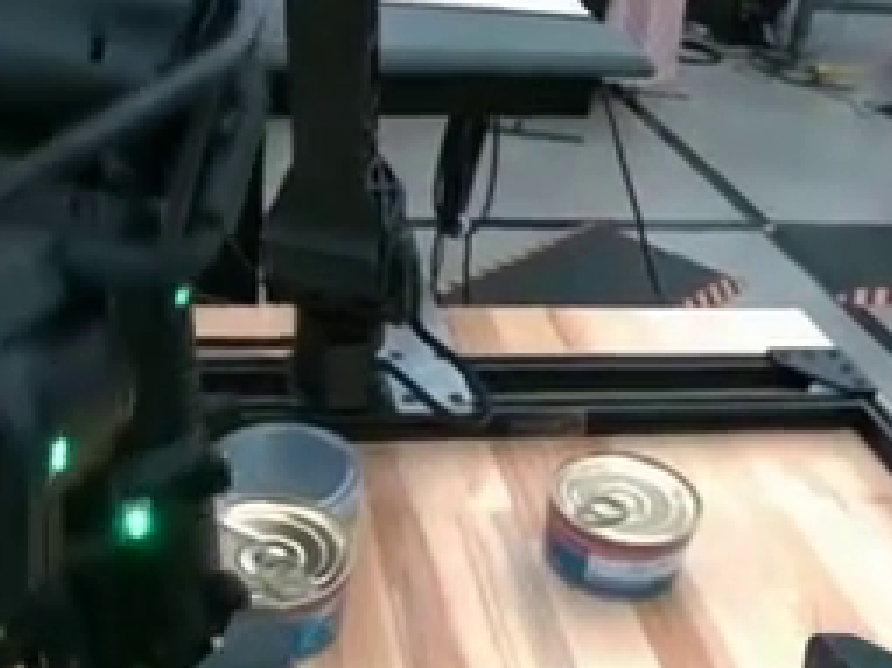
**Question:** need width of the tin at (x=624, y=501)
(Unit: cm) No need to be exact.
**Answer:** About 8 cm.

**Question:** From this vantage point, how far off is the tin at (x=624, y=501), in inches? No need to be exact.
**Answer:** Depth: 25 in.

